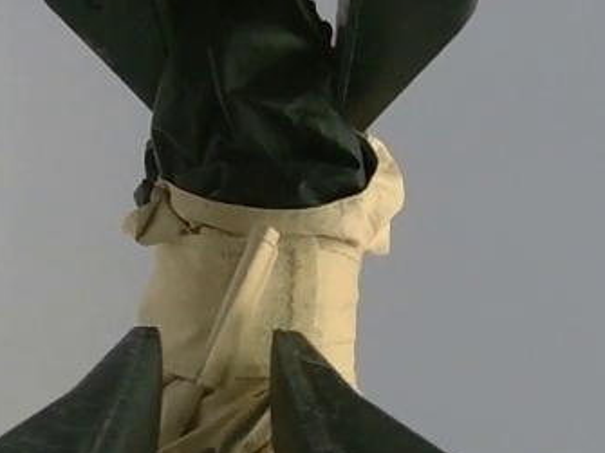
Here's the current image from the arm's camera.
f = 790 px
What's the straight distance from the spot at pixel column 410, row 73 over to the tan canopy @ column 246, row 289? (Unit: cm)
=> 5.7 centimeters
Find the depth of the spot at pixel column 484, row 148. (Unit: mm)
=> 606 millimeters
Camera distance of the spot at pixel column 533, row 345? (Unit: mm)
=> 632 millimeters
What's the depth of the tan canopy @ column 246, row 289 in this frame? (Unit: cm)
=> 14.5 centimeters
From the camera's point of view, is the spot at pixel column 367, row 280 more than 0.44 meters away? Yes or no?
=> Yes
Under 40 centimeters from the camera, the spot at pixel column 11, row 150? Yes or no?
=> No
